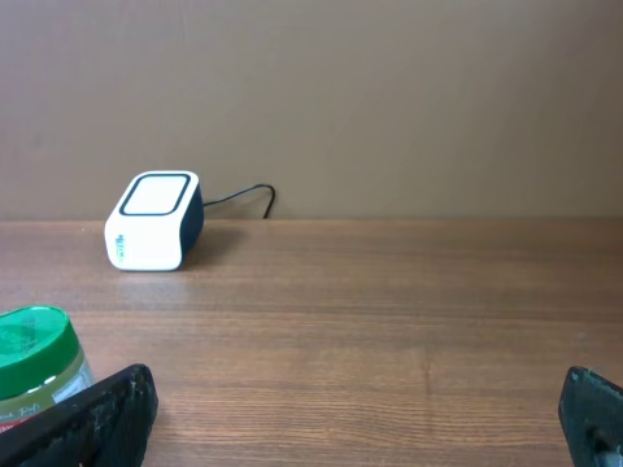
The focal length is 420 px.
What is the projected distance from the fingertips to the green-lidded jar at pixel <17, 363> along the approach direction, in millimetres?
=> Around 121 millimetres
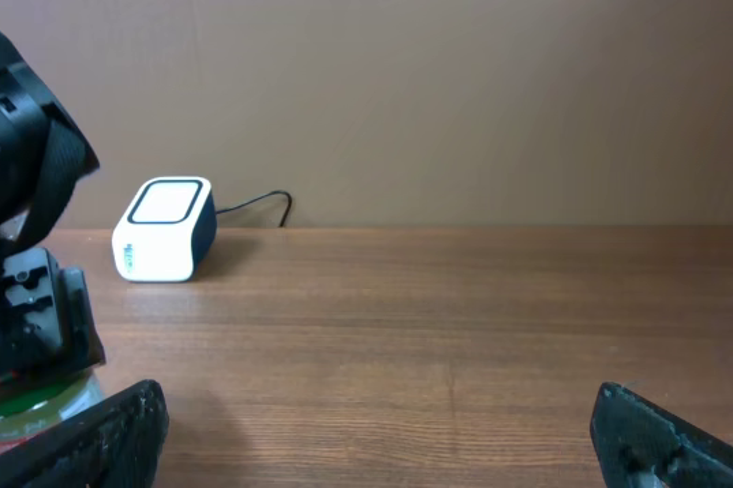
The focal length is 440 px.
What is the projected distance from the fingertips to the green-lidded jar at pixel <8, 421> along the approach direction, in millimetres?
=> Around 113 millimetres
